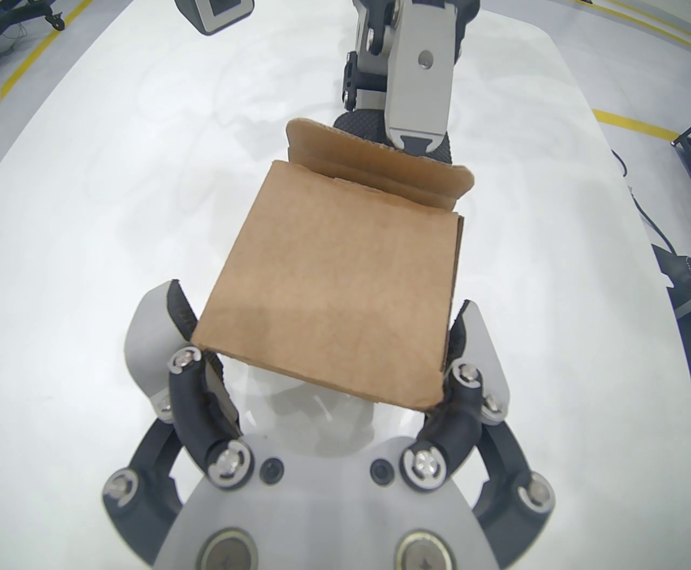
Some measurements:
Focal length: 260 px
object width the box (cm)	8.3
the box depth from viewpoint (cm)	9.2
